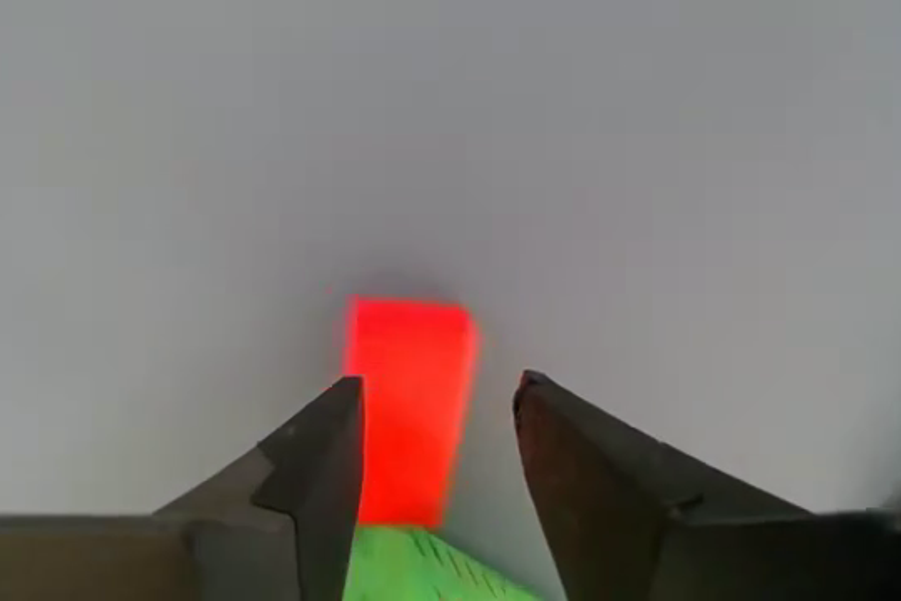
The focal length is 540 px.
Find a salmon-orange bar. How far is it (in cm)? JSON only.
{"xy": [412, 339], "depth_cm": 13.5}
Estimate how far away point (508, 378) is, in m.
0.17
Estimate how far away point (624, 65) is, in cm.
13.5
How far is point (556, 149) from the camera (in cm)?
14.1
